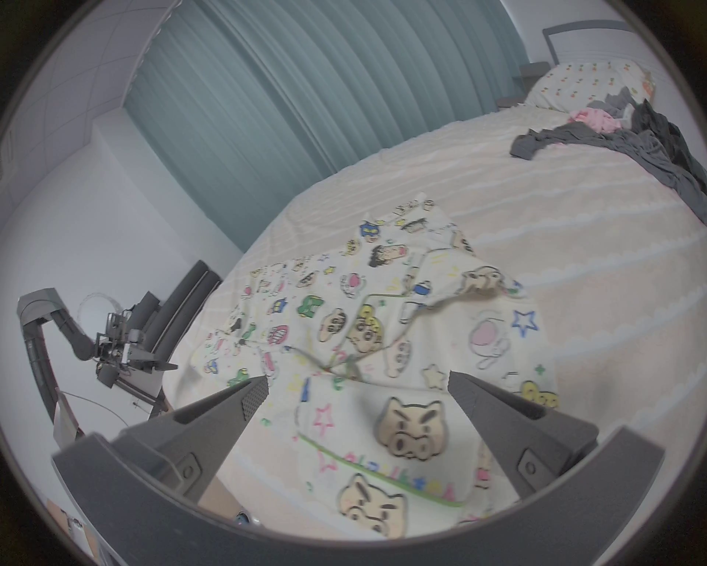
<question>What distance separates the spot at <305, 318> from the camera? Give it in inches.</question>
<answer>Approximately 11.0 in.</answer>
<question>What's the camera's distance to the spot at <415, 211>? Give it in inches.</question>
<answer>Approximately 12.9 in.</answer>
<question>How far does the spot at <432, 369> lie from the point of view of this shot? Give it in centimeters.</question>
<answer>Somewhere near 14.3 cm.</answer>
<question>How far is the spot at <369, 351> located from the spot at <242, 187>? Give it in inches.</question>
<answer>Roughly 81.2 in.</answer>
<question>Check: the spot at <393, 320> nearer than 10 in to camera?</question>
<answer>yes</answer>
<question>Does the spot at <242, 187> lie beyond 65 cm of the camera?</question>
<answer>yes</answer>
